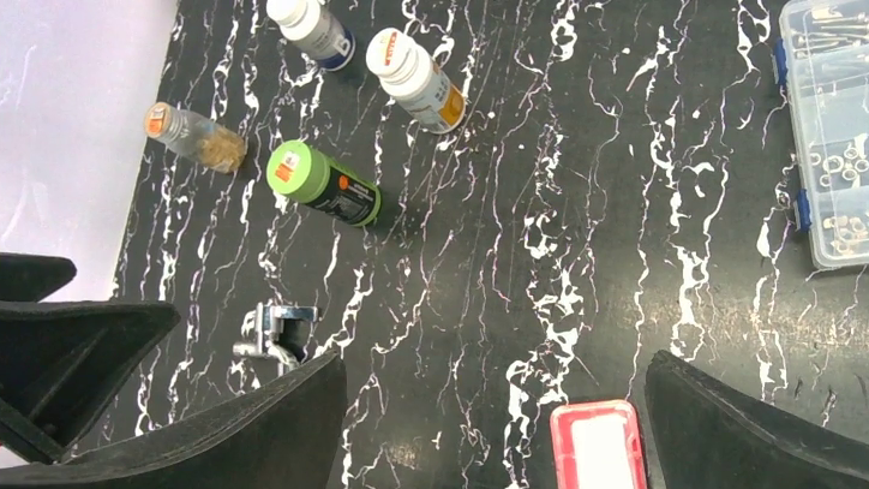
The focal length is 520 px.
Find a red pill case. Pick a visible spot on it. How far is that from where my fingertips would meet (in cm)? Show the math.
Where the fingertips would meet: pixel (494, 360), depth ≈ 14.9 cm
Red pill case: pixel (567, 479), depth ≈ 41.9 cm
Ahead = object depth - fingertip depth = 41.9 - 14.9 = 27.0 cm
Right of the fingertips ≈ 5.5 cm
Down from the fingertips ≈ 13.1 cm
Total distance = √(ahead² + right² + down²) = √(27.0² + 5.5² + 13.1²) = 30.5 cm
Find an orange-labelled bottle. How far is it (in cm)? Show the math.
Location: (414, 81)
Opposite edges: (373, 36), (457, 126)
Span in pixels = √((457 - 373)² + (126 - 36)²) = 123 px
Physical span ≈ 11.1 cm
Depth = focal length · physical span / span in pixels = 520 · 11.1 / 123 = 46.9 cm
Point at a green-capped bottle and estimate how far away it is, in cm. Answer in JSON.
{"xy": [322, 184], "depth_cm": 45.7}
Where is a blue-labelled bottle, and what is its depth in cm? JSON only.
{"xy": [310, 27], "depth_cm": 52.8}
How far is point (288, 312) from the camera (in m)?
0.54
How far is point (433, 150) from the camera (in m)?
0.53
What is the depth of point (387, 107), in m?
0.56
